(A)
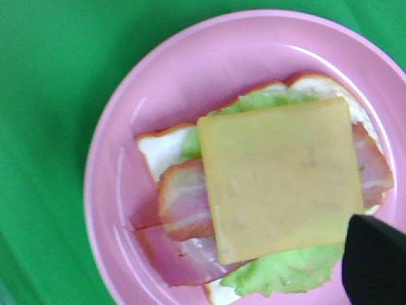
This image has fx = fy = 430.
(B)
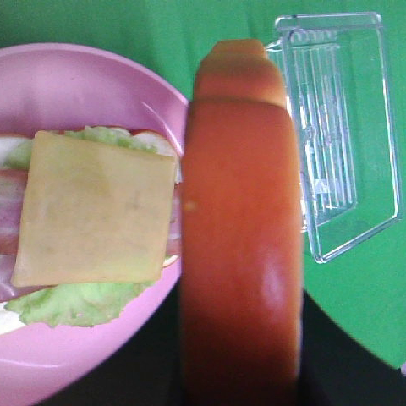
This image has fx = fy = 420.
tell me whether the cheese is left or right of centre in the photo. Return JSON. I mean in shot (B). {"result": "left"}
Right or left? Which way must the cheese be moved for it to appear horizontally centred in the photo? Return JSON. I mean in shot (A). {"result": "left"}
